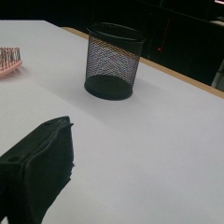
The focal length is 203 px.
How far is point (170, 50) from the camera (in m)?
2.040
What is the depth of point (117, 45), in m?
0.276
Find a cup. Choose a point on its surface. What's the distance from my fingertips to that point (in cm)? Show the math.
Where the fingertips would meet: at (158, 127), depth: about 11.2 cm
Cup: at (113, 60), depth: about 28.8 cm
Ahead = object depth - fingertip depth = 28.8 - 11.2 = 17.6 cm
Right of the fingertips: about -5.0 cm
Down from the fingertips: about -8.3 cm
Distance = sqrt(ahead^2 + right^2 + down^2) = sqrt(17.6^2 + (-5.0)^2 + (-8.3)^2) = 20.1 cm
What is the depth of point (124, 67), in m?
0.300
